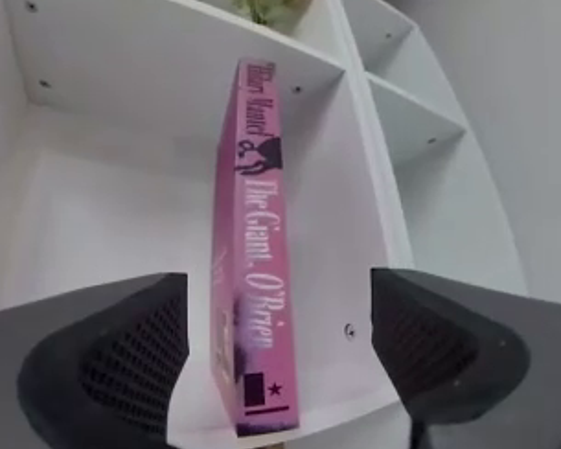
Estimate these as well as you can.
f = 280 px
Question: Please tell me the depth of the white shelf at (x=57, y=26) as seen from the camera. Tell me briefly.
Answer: Depth: 0.214 metres.

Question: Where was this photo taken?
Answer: It shows the inside of a white shelving unit with open compartments.

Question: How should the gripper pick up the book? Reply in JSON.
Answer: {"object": "book", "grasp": "close the jaws on its front and back covers", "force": "gentle but firm", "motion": "pull it straight out of the shelf"}

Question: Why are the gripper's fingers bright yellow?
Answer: They aren't yellow; they're dark grey or black.

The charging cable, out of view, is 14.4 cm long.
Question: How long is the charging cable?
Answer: 14.4 cm

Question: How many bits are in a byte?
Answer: Eight bits

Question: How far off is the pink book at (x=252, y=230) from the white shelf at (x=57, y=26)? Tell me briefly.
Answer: Just about 0.326 metres.

